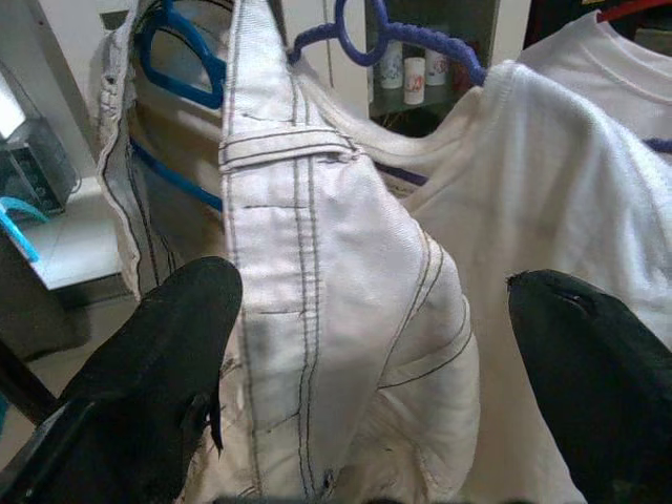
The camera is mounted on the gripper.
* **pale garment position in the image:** <316, 316>
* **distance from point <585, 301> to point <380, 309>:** 10.6 cm
